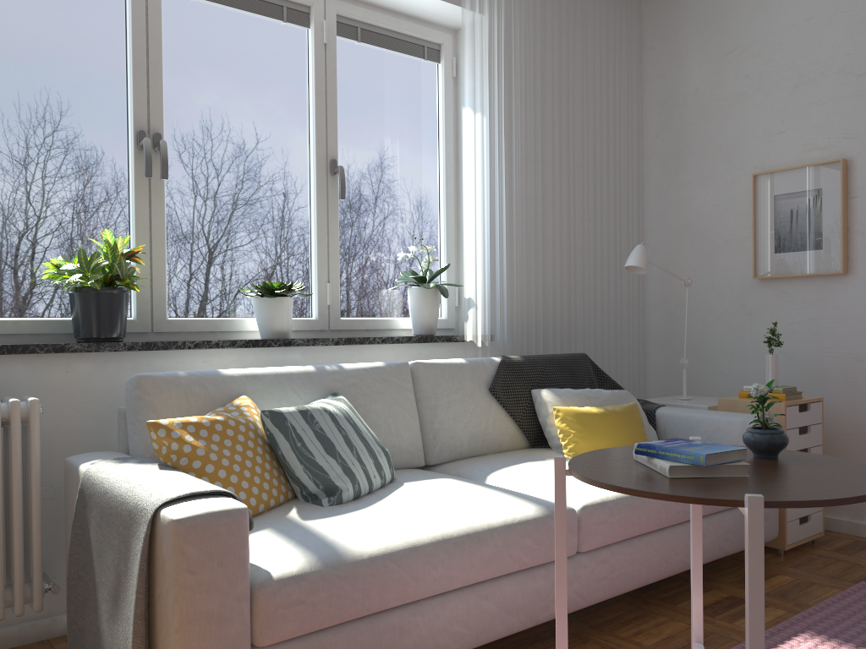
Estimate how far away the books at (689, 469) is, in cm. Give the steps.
Opposite edges: (634, 459), (749, 466)
Physical size: about 23.8 cm
Apparent size = sqrt((749 - 634)^2 + (466 - 459)^2) = 115 px
Focal length: about 750 px
Distance = focal length * physical size / apparent size = 750 * 23.8 / 115 = 155.2 cm
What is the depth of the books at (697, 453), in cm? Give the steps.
Opposite edges: (634, 445), (746, 459)
Physical size: about 22.9 cm
Apparent size = sqrt((746 - 634)^2 + (459 - 445)^2) = 113 px
Distance = focal length * physical size / apparent size = 750 * 22.9 / 113 = 152.0 cm
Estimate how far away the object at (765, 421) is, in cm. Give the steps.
Opposite edges: (754, 383), (773, 458)
Physical size: about 17.2 cm
Apparent size = sqrt((773 - 754)^2 + (458 - 383)^2) = 77 px
Distance = focal length * physical size / apparent size = 750 * 17.2 / 77 = 167.5 cm
